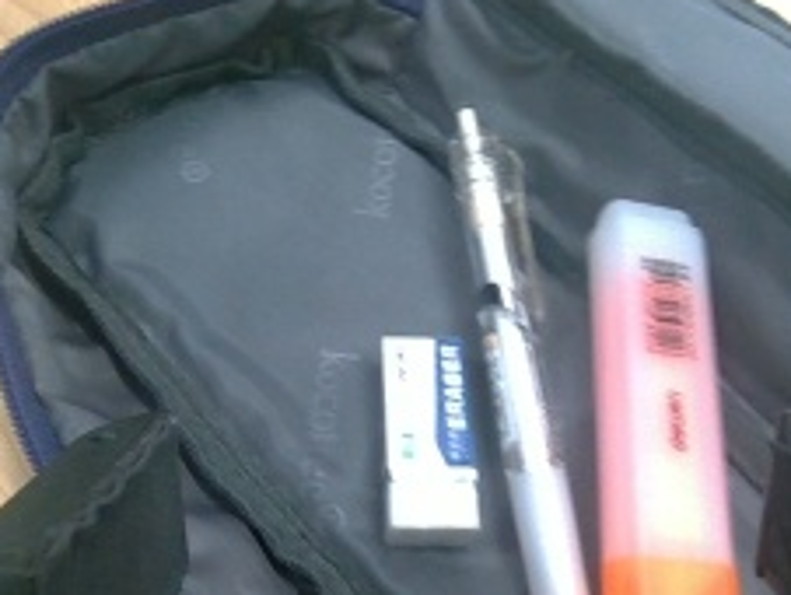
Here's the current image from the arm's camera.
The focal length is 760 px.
> In which direction, rightward or leftward from the camera, would a sideways sweep of the pen at x=523, y=400 bring it into contact with the highlighter at x=666, y=498?
rightward
> Which side of the image, left or right, is nearer to the pen at x=523, y=400?
right
> Sweeping your eyes across this photo in one direction, from which side, left or right, should you start so that the eraser at x=428, y=442 is seen before the highlighter at x=666, y=498?
left
> If a horizontal line sweeps up the photo from its bottom edge, which would it touch first, the highlighter at x=666, y=498 or the pen at x=523, y=400?
the highlighter
